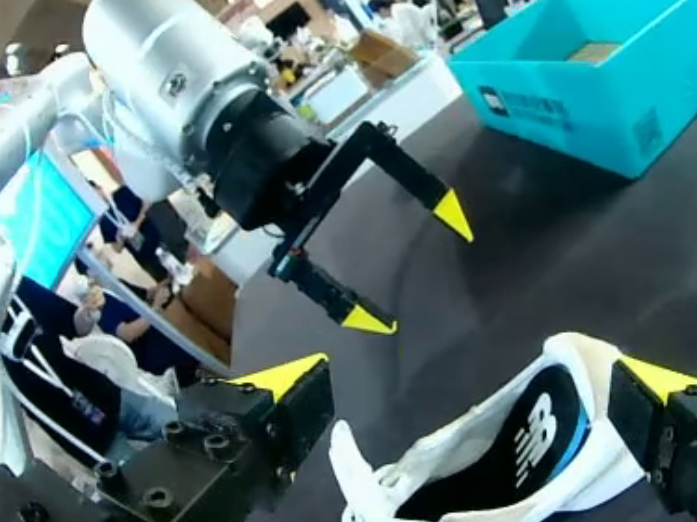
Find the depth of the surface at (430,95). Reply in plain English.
The camera is 129.2 centimetres from the surface at (430,95).

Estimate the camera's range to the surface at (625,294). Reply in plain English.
That's 26.4 centimetres.

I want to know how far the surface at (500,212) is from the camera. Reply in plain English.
It's about 45.1 centimetres away.

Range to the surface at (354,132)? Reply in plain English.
I'd say 24.7 centimetres.

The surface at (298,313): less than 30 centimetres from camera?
nope

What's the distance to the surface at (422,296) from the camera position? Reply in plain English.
Approximately 45.7 centimetres.

